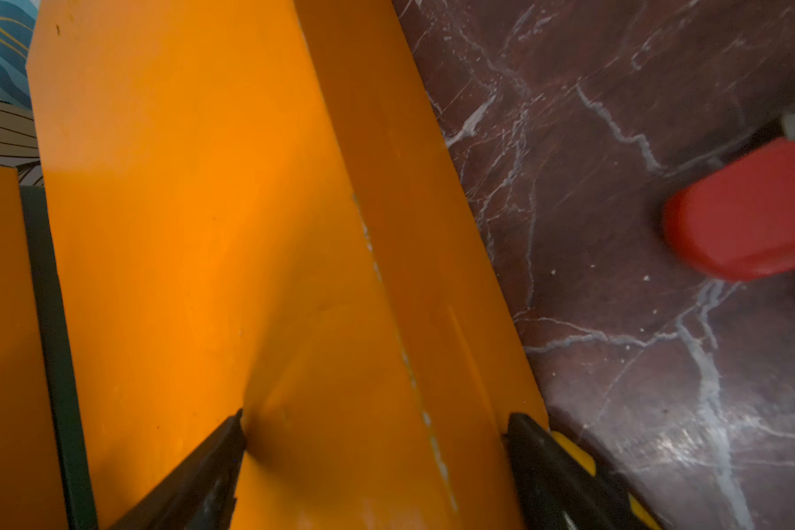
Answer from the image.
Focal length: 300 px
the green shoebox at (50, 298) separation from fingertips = 319 mm.
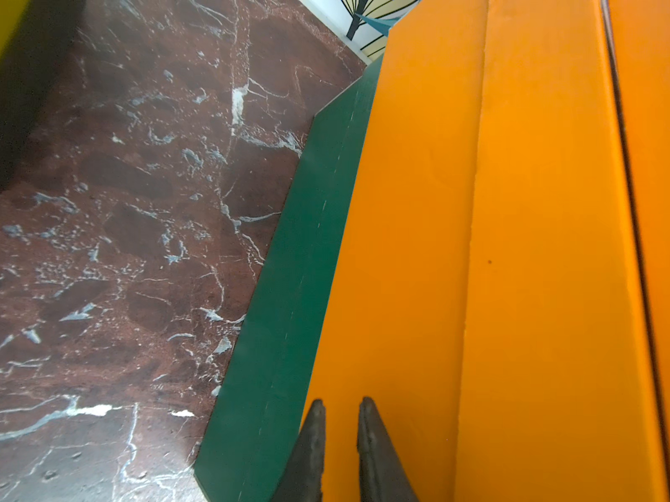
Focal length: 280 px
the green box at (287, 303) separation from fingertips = 110 mm.
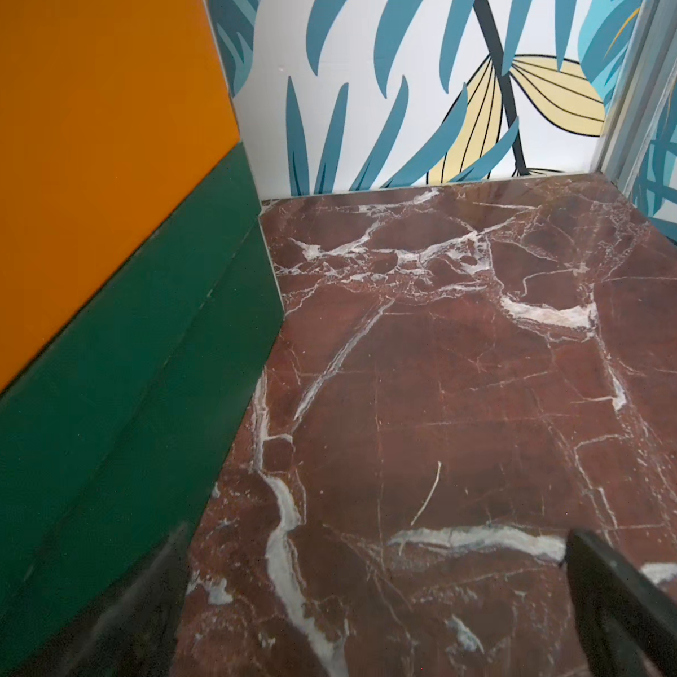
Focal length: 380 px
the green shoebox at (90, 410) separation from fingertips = 98 mm.
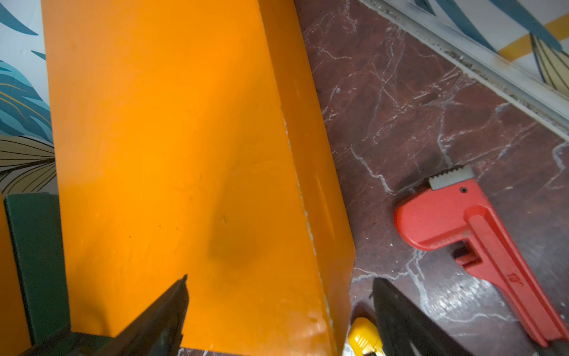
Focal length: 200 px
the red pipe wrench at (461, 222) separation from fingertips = 136 mm.
